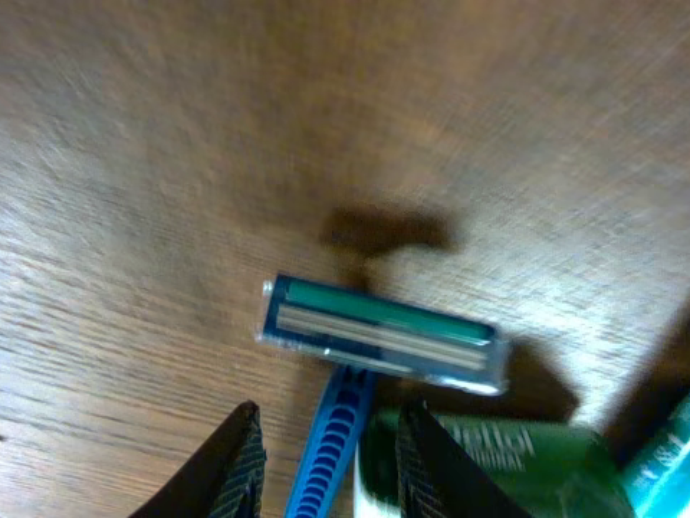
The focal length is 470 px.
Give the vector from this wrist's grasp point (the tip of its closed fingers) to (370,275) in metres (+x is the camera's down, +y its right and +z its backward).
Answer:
(-0.031, 0.009, 0.002)

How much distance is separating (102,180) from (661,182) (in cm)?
9.8

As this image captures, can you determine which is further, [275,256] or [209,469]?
[275,256]

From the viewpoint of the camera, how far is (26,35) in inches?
2.76

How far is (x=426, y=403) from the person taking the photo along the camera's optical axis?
0.109 m

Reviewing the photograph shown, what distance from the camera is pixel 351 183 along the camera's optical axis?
0.270ft

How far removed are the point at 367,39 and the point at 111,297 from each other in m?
0.072

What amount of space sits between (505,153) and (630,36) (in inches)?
0.92

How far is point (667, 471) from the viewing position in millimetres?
103

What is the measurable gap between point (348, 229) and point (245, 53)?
3.5 centimetres

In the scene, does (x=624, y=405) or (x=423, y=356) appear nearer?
(x=423, y=356)

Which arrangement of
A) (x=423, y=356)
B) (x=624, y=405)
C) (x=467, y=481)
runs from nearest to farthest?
1. (x=467, y=481)
2. (x=423, y=356)
3. (x=624, y=405)

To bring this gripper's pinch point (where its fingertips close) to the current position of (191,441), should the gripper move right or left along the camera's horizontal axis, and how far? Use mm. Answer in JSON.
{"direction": "left", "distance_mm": 38}

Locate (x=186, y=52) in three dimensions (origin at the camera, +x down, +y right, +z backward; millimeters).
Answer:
(-32, -25, -71)

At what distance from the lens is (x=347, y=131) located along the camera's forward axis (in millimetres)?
77

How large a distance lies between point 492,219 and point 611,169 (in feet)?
0.069

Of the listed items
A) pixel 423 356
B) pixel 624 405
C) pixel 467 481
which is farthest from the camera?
pixel 624 405

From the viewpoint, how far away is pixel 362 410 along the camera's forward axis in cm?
10.1

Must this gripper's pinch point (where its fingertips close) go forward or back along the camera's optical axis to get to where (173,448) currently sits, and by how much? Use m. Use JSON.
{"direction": "forward", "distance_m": 0.031}

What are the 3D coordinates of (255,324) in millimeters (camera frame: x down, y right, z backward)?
(14, -20, -101)

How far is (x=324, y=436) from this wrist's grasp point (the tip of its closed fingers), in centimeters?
1.0

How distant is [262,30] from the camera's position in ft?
0.227

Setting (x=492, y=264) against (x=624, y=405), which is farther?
(x=624, y=405)

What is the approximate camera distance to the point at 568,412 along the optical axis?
11.3cm

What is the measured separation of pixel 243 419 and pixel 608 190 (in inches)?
2.99

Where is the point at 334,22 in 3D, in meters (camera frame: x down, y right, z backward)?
(-0.035, -0.002, -0.068)

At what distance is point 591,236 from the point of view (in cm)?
8.7
